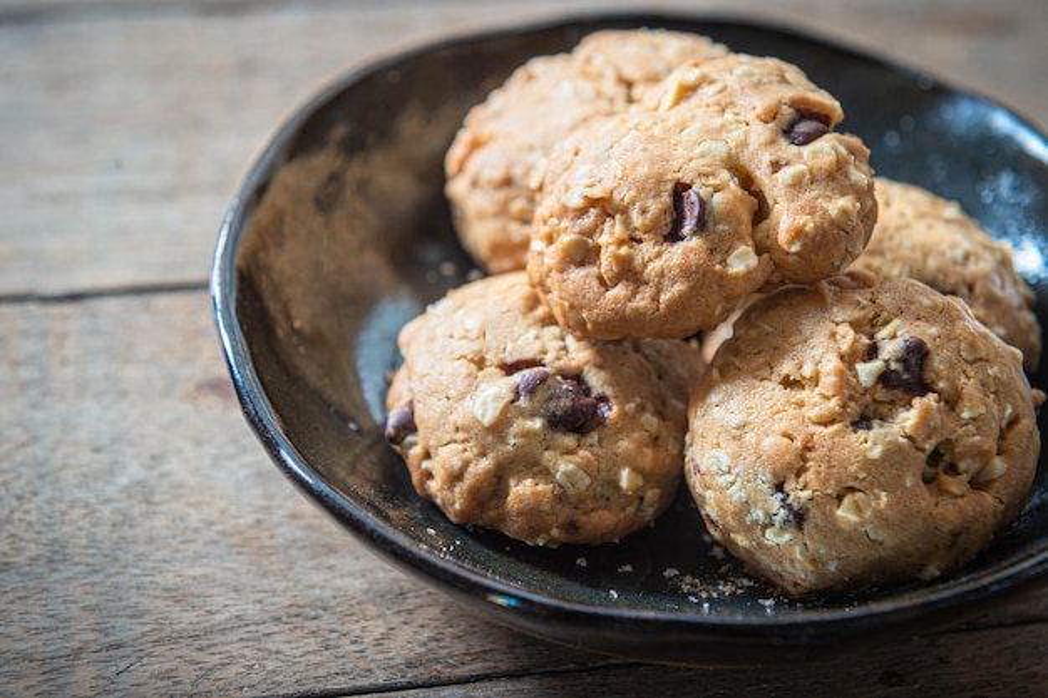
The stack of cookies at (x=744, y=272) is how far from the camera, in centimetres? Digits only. 28.7
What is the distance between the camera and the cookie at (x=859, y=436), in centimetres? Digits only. 28.1
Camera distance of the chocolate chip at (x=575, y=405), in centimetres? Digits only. 30.3
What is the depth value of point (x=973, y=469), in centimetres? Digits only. 28.4
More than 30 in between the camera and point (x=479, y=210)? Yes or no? no
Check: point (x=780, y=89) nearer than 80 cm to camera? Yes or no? yes
